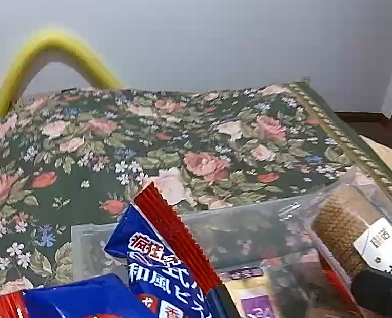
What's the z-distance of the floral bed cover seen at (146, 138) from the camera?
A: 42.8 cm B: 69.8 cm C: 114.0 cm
A

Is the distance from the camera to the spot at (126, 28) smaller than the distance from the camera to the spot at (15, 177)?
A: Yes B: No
B

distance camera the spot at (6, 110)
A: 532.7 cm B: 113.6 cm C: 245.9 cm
B

